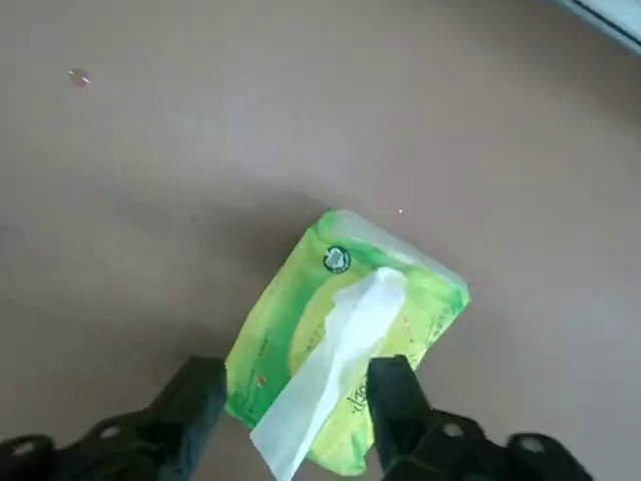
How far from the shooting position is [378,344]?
0.659 feet

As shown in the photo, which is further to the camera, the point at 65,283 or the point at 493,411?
the point at 493,411

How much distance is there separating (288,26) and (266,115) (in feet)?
0.187

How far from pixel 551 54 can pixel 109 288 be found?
333mm

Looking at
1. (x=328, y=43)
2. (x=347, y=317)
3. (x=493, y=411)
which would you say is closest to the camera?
(x=347, y=317)

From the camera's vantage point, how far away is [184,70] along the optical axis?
24.1 cm

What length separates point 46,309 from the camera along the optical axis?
25.3 centimetres

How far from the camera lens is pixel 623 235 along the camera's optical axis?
0.277 meters

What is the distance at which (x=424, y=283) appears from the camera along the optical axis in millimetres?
207

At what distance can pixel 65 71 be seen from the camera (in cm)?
23.6

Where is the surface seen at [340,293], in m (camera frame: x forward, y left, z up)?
(0.202, -0.009, -0.025)

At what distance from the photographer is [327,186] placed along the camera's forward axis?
0.843 feet

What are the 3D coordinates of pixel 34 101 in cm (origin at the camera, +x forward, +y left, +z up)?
(23.6, 17.8, 8.8)

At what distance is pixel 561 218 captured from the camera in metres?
0.272

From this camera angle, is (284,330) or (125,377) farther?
(125,377)

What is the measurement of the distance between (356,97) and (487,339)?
0.193 m

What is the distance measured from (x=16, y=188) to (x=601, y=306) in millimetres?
408
